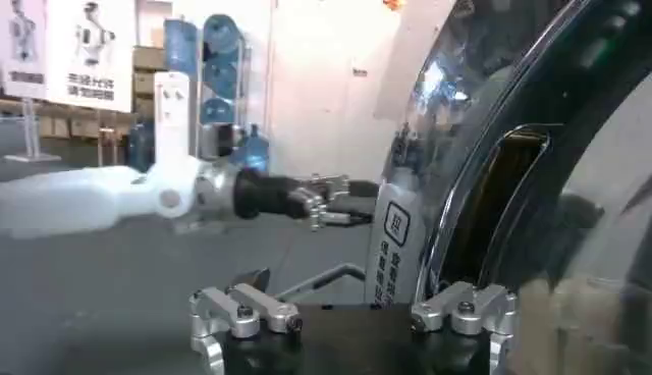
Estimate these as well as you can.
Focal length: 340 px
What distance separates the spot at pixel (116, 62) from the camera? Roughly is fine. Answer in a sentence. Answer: In this image, the depth of the spot at pixel (116, 62) is roughly 2.2 m.
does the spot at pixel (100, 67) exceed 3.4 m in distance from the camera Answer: no
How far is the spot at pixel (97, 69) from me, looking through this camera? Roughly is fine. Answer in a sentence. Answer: The spot at pixel (97, 69) lies at roughly 2.2 m from the camera.
